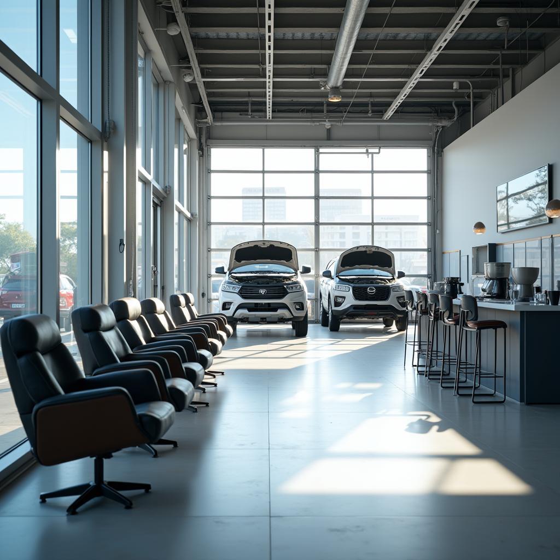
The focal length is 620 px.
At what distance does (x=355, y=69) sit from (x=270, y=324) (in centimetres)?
559

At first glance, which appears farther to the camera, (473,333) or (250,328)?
(250,328)

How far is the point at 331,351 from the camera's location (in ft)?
30.1

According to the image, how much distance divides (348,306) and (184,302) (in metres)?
4.88

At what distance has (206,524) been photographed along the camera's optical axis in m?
2.69

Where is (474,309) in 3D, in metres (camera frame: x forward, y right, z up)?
(5.77, 1.82, -0.28)

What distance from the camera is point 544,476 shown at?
3.33 meters

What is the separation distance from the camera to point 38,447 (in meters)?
2.66

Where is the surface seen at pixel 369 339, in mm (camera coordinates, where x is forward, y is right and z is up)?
(11203, 1636, -1079)

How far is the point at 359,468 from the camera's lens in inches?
137

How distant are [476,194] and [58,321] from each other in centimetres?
1044

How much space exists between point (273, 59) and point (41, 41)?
798 cm

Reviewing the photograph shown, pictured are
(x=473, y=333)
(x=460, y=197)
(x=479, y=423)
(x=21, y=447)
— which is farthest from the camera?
(x=460, y=197)

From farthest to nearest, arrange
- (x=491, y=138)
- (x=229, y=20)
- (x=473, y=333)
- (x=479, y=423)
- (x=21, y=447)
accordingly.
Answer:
(x=491, y=138) → (x=229, y=20) → (x=473, y=333) → (x=479, y=423) → (x=21, y=447)

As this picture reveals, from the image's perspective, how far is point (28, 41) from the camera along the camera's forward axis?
419 centimetres

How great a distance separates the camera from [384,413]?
195 inches

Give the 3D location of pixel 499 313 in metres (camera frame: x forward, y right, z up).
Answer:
(5.91, 2.11, -0.32)

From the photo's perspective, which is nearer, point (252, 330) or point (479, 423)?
point (479, 423)

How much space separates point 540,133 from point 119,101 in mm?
6763

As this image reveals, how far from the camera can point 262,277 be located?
11.2 m

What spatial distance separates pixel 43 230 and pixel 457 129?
12609 millimetres

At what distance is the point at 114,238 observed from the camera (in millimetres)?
6266

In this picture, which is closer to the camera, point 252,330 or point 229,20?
point 229,20
